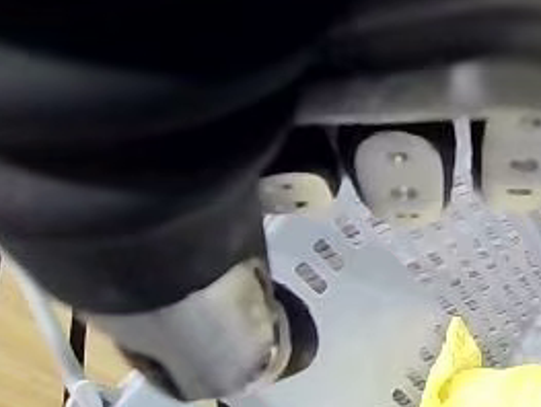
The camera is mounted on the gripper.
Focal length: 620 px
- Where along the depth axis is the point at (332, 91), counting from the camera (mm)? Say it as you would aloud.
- Seventy-three millimetres.
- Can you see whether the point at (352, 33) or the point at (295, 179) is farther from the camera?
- The point at (295, 179).
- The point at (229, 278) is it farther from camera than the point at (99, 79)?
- Yes.
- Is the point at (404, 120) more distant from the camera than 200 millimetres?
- No.
